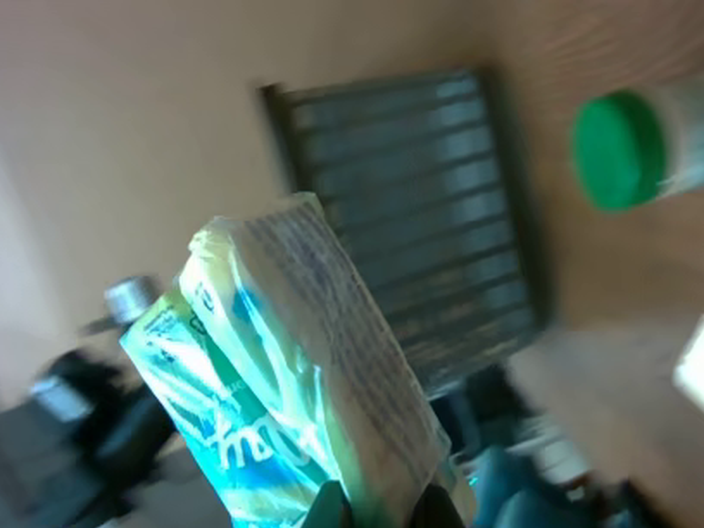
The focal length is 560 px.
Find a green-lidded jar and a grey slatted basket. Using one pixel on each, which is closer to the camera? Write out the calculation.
Green-lidded jar: pixel (654, 132), depth ≈ 29.5 cm
Grey slatted basket: pixel (397, 145), depth ≈ 61.4 cm
Compare the depths: 29.5 < 61.4
Answer: green-lidded jar
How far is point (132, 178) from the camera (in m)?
1.026
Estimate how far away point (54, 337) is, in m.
1.049
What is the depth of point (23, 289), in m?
1.035
